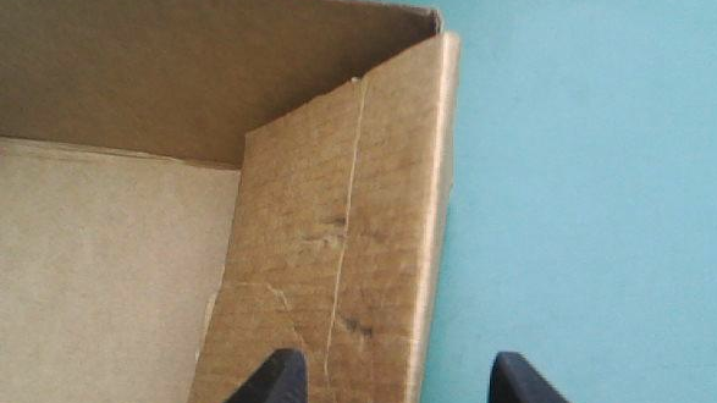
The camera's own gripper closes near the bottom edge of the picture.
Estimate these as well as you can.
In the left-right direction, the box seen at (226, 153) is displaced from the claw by 6.9 cm to the left.
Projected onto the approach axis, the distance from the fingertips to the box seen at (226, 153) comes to 14.2 cm.
